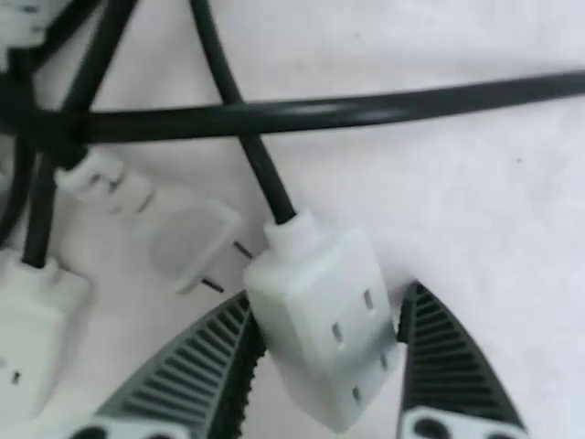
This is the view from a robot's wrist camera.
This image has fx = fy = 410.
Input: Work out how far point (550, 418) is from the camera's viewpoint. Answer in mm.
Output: 146
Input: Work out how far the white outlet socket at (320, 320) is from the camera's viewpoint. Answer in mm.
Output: 101
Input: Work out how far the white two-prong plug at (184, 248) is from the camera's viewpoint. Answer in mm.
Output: 115
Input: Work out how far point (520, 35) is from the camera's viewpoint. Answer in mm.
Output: 83
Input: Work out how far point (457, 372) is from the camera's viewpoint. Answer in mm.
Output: 89
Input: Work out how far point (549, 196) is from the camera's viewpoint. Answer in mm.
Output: 101
